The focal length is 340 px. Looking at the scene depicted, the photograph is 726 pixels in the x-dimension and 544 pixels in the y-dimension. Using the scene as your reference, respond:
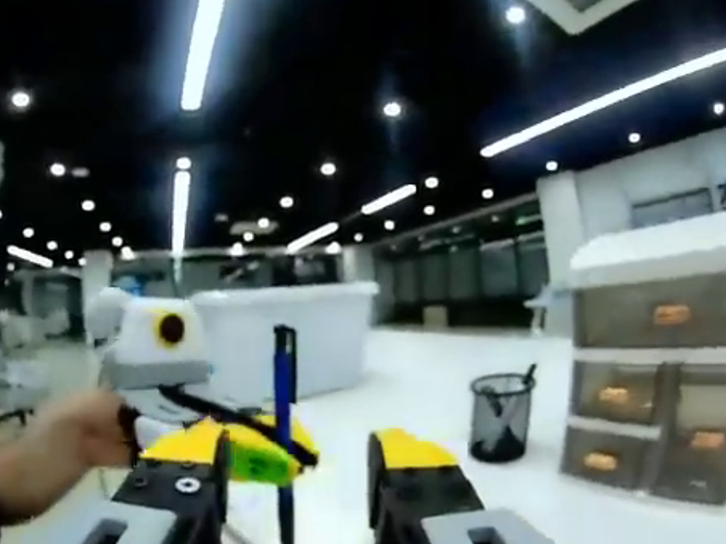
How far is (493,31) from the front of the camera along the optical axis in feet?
6.730

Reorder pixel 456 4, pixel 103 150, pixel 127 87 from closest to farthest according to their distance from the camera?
pixel 456 4, pixel 127 87, pixel 103 150

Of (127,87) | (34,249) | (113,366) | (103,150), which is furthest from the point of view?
(34,249)

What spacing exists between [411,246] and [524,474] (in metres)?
5.617

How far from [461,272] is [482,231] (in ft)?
2.434

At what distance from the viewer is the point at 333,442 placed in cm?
46.8

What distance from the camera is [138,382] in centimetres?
18.4

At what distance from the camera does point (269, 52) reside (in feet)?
7.056

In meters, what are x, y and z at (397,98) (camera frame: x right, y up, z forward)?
(0.396, 1.693, 3.039)

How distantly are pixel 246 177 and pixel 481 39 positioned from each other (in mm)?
3449

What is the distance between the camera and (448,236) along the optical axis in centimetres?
556.9

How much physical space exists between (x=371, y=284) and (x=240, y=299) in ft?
0.983

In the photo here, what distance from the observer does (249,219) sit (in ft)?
17.581

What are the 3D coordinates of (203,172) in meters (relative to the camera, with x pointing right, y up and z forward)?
(-2.040, 1.319, 3.941)

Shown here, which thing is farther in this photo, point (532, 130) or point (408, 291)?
point (408, 291)

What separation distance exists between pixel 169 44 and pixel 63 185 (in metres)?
3.002

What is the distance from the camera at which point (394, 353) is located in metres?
1.171

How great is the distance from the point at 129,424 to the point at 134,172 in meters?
4.470

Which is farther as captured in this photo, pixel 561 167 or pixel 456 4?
pixel 561 167

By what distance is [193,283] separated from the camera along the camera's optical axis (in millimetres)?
5177

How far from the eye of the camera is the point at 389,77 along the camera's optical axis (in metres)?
2.699

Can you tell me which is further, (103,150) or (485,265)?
(485,265)

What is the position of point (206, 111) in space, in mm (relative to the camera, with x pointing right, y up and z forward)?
(-1432, 1554, 2730)
